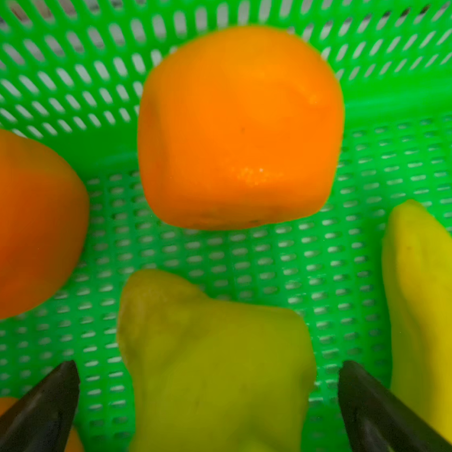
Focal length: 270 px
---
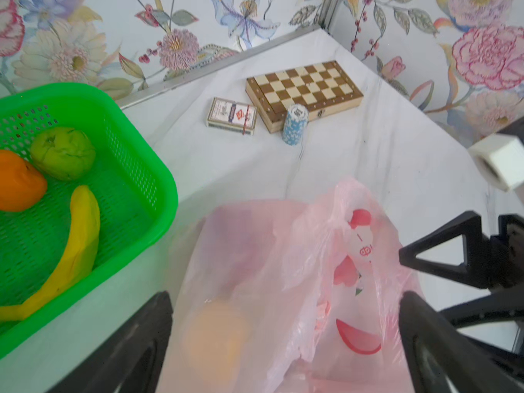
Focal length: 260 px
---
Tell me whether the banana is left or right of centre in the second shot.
left
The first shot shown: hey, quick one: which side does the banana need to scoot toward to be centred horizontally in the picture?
left
